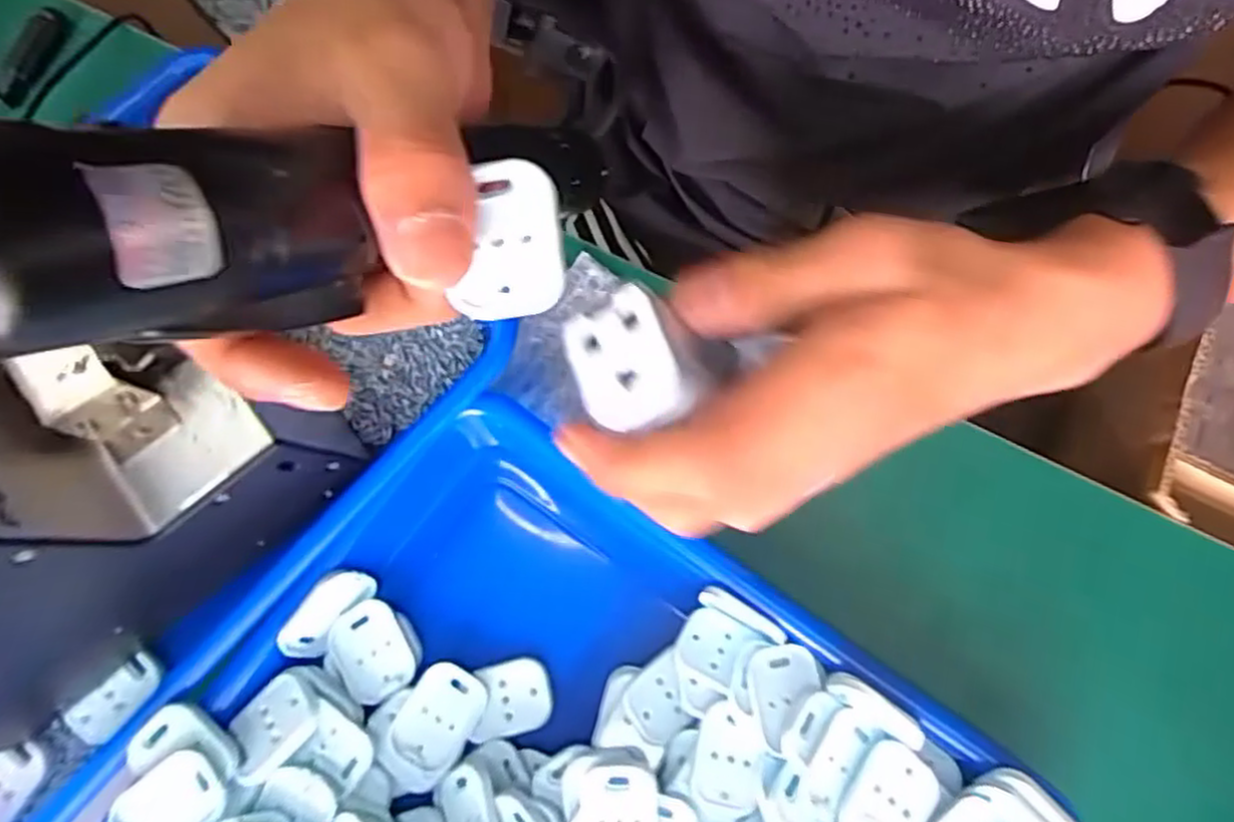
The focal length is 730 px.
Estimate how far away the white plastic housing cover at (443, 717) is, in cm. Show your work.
Opposite edges: (467, 671), (409, 763)
Physical size ≈ 4.6 cm
Apparent size = √((467 - 409)² + (763 - 671)²) = 109 px
Depth = focal length · physical size / apparent size = 730 · 4.6 / 109 = 30.8 cm
